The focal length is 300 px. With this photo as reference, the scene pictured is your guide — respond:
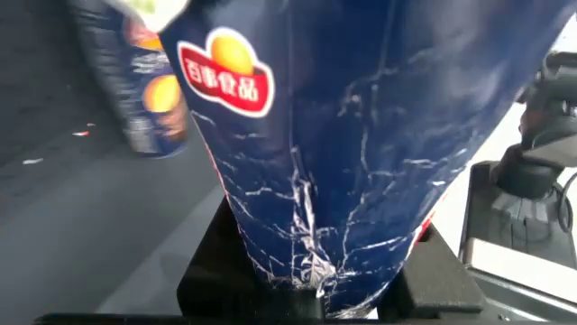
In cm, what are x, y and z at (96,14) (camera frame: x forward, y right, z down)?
(23.9, -15.6, -12.4)

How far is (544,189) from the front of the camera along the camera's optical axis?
476 mm

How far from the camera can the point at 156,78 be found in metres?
0.301

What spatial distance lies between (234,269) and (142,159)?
1.100 ft

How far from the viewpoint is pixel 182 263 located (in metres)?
0.274

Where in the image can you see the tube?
(361, 135)

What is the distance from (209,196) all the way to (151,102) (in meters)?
0.119

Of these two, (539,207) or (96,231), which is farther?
(539,207)

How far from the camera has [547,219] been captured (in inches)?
18.45

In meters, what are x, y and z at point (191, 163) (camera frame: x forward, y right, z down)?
(0.365, -0.119, -0.003)

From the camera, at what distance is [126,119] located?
1.043ft

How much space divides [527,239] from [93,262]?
1.892ft

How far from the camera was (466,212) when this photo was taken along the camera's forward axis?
491 mm

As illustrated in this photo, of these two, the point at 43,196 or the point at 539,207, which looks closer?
the point at 43,196

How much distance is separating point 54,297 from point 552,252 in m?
0.617

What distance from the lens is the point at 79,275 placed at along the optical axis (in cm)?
25.7

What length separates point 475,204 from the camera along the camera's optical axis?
1.632 feet

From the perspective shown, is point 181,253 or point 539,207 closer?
point 181,253
